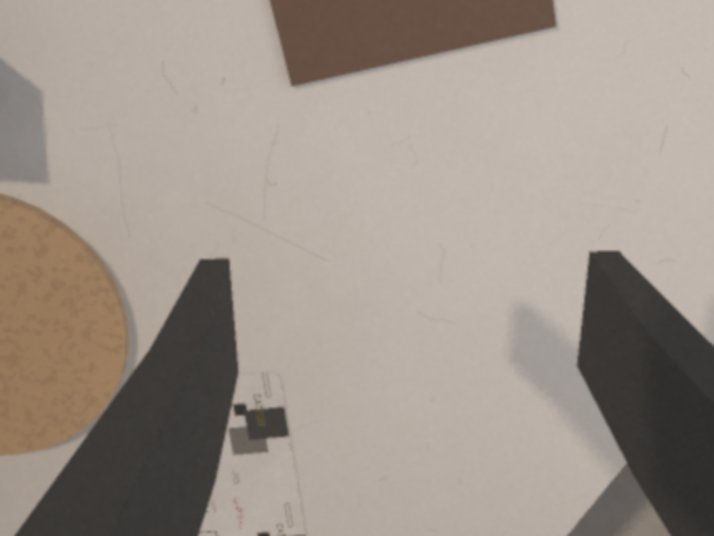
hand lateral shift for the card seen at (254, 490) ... 4.1 cm to the left
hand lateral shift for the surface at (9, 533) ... 13.3 cm to the left
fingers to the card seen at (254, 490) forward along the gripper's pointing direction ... 10.3 cm
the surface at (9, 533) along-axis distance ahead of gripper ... 10.4 cm
